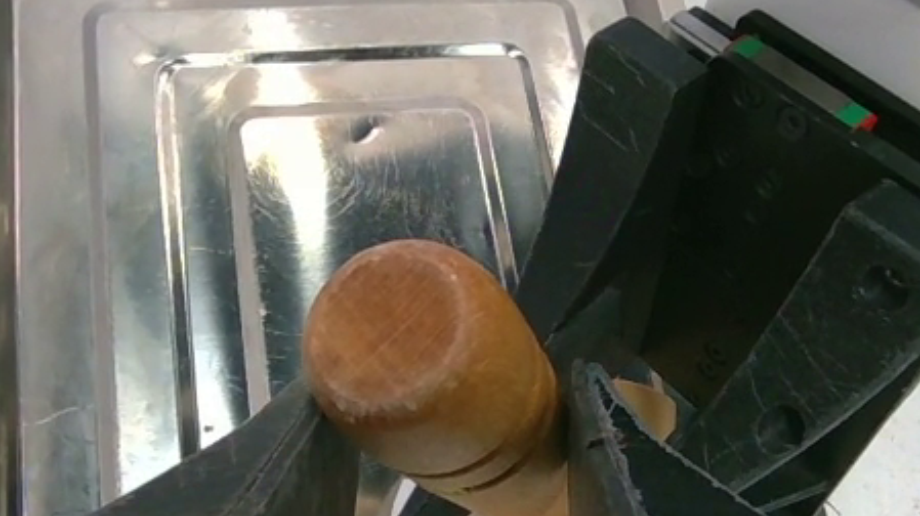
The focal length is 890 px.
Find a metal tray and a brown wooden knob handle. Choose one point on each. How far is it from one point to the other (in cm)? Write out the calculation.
Metal tray: pixel (261, 66), depth ≈ 30.8 cm
Brown wooden knob handle: pixel (431, 373), depth ≈ 10.8 cm
Difference across the image ≈ 11.3 cm
Depth difference = 30.8 − 10.8 = 20.0 cm
Straight-line distance = √(difference across the image² + depth difference²) = √(11.3² + 20.0²) = 23.0 cm
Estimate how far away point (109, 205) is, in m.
0.281
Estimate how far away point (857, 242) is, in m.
0.138
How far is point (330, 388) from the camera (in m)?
0.109
